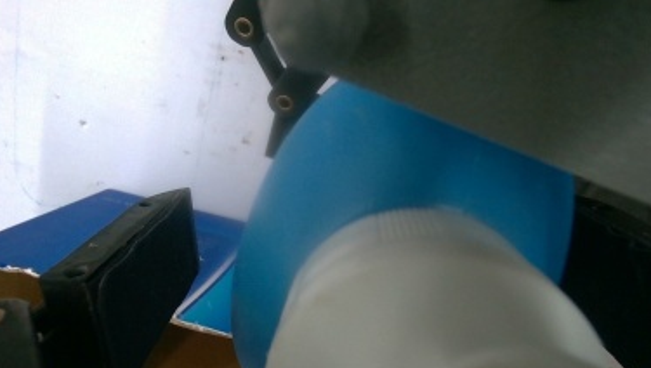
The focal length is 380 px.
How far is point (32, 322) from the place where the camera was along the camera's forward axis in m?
0.057

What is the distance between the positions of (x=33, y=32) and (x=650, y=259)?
44.3 cm

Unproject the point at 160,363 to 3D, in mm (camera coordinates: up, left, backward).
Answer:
(-143, 131, -300)

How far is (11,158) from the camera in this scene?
1.207 feet

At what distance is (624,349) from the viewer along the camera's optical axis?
2.68 inches

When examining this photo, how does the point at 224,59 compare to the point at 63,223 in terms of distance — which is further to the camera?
the point at 224,59

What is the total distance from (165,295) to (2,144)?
40.1 cm

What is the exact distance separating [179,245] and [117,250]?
21 mm

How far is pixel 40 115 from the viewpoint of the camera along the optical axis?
1.166ft

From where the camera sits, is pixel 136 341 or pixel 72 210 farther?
pixel 72 210

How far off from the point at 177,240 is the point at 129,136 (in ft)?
1.032

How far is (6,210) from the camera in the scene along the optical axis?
383mm

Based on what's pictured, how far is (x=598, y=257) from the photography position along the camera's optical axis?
2.88 inches

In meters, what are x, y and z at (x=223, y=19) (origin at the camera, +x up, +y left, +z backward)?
(0.143, 0.089, -0.326)

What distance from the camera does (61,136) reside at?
360 millimetres

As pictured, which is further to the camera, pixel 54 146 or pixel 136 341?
pixel 54 146

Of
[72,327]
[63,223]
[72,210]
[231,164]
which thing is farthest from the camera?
[231,164]

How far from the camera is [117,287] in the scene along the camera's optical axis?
6.5 centimetres

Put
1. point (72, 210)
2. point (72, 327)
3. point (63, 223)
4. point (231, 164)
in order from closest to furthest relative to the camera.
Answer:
point (72, 327), point (63, 223), point (72, 210), point (231, 164)

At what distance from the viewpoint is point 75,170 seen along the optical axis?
368 millimetres

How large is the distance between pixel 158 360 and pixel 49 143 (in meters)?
0.232

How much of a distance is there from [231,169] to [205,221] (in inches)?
2.14

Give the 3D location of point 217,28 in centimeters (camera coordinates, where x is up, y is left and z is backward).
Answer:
(13.6, 9.4, -32.8)
